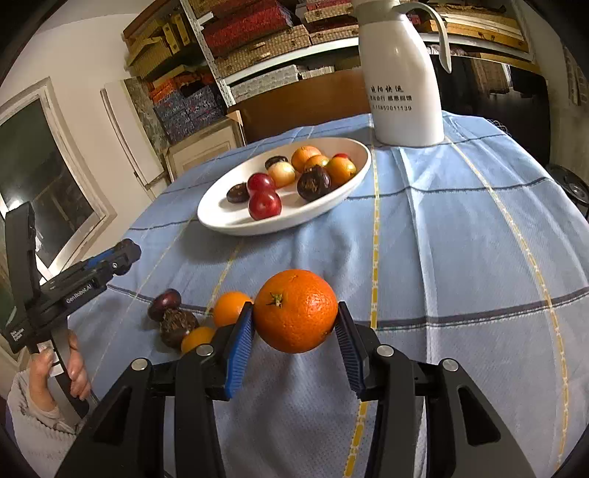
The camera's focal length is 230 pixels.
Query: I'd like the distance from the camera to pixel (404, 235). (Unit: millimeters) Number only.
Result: 197
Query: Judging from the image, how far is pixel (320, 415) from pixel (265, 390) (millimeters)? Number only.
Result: 43
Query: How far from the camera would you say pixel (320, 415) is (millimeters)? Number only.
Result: 112
